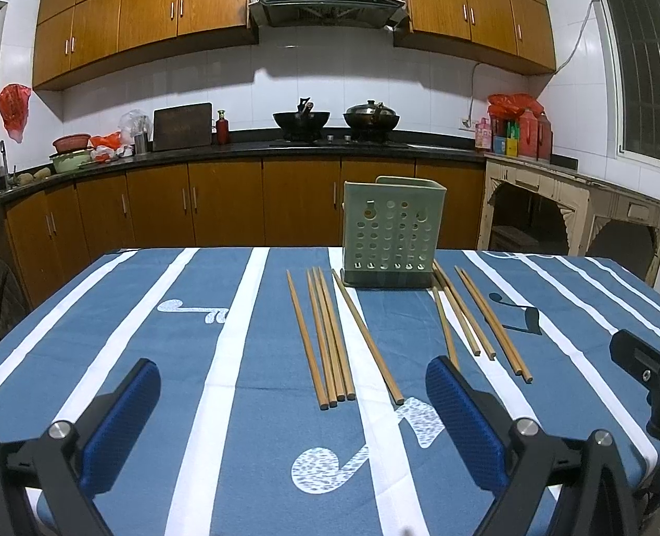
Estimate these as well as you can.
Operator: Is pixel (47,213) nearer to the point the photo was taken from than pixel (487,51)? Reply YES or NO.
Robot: YES
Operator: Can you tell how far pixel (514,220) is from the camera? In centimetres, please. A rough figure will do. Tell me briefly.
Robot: Looking through the camera, pixel (514,220) is about 163 cm away.
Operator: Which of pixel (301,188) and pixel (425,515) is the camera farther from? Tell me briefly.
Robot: Of pixel (301,188) and pixel (425,515), the more distant from the viewpoint is pixel (301,188).
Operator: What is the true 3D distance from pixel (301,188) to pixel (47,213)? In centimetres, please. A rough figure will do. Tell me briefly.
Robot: The distance separating pixel (301,188) and pixel (47,213) is roughly 138 cm.
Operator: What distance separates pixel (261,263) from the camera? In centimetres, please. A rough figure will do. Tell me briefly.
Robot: From where the picture was taken, pixel (261,263) is about 51 cm away.
